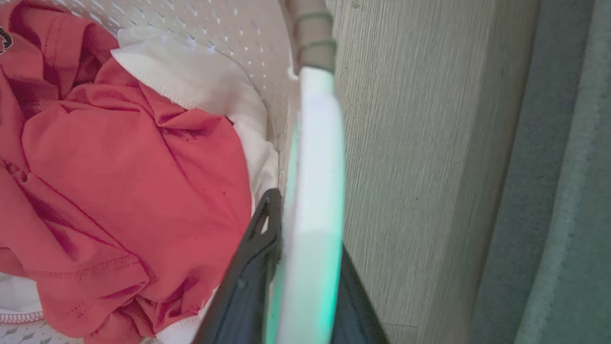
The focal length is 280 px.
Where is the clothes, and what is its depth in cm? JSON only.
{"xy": [110, 174], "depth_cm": 16.7}
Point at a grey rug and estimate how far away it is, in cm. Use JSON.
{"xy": [583, 174], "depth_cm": 10.5}
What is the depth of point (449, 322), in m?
0.23
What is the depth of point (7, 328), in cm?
16.4
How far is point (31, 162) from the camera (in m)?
0.17
